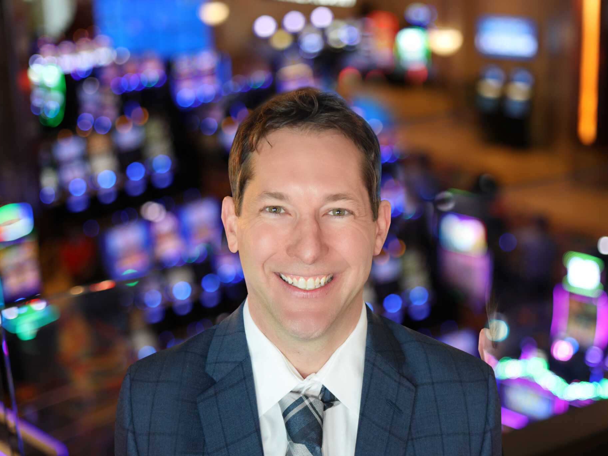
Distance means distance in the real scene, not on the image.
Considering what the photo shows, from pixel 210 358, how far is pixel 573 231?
7527 millimetres

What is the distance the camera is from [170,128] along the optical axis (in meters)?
8.62

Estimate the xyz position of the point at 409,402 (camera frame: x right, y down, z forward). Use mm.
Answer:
(196, 323, 1448)

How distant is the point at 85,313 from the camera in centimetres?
262

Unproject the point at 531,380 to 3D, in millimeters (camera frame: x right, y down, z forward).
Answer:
(1603, 1079, 5520)

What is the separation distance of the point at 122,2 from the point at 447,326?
16.1ft

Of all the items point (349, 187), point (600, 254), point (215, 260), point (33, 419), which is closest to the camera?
point (349, 187)

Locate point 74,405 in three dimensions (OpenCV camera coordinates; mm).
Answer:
(-790, 612, 2713)

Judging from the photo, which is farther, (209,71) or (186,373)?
(209,71)

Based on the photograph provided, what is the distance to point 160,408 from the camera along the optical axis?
141 cm

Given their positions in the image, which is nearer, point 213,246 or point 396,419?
point 396,419

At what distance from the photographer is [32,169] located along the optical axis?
7.41 meters

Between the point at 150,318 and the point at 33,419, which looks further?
the point at 150,318

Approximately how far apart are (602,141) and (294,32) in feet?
13.9

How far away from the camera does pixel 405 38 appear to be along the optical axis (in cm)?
1162

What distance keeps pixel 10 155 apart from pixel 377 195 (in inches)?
252

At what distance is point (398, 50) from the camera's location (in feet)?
38.1

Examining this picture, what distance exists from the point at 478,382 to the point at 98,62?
734cm

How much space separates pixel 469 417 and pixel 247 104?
8.08m

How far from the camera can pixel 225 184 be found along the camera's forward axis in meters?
8.99

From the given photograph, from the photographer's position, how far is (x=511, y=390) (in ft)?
17.5

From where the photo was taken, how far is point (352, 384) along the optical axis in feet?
4.72

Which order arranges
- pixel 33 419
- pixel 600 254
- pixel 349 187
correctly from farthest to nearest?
pixel 600 254
pixel 33 419
pixel 349 187
